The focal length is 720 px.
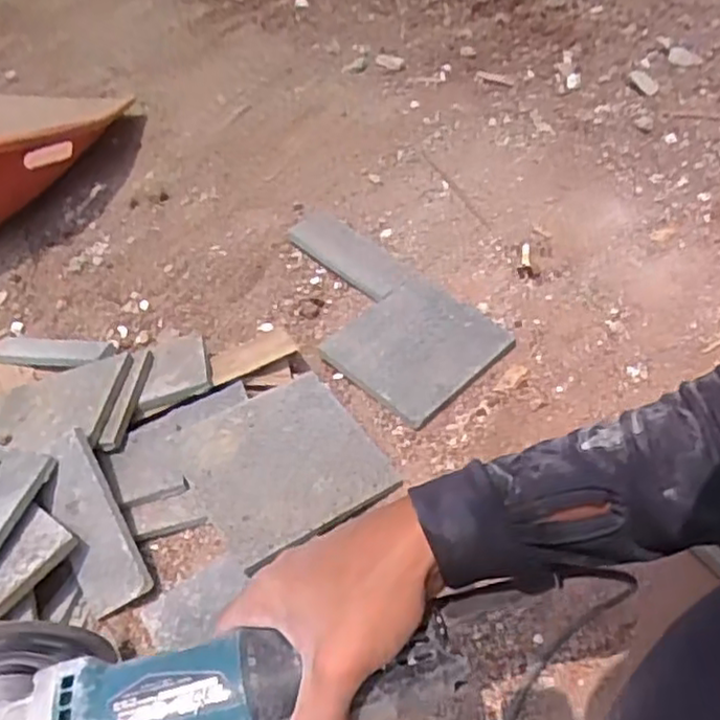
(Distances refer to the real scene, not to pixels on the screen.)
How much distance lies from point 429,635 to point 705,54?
1.145 metres

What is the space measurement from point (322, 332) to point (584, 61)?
70.2 cm

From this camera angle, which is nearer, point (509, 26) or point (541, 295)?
point (541, 295)

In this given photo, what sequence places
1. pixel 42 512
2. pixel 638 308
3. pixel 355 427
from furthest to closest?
pixel 638 308, pixel 355 427, pixel 42 512

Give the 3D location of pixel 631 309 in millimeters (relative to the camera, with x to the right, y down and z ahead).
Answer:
(289, -54, 762)

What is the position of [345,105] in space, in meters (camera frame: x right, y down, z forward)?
(-0.020, -0.367, 1.032)

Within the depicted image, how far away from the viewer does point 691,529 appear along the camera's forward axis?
330 millimetres

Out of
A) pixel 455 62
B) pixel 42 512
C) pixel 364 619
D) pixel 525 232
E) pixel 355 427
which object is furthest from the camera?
pixel 455 62

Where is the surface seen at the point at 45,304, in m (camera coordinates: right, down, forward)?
(-0.364, -0.065, 0.831)

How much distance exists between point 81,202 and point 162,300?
0.800ft

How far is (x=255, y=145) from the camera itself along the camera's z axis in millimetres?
988

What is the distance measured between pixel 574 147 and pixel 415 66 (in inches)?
11.46

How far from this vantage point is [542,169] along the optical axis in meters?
0.929

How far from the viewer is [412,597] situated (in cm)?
31.7

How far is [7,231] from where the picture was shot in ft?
3.048

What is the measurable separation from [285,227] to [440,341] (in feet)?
0.877

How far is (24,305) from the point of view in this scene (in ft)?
2.737

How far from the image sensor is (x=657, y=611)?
0.549 meters

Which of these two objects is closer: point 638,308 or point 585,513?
point 585,513

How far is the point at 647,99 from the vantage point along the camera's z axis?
104.7 centimetres

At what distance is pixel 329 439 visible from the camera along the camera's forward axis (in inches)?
26.27

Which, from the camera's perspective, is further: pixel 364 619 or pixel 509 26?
pixel 509 26

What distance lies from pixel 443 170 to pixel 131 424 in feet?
1.683
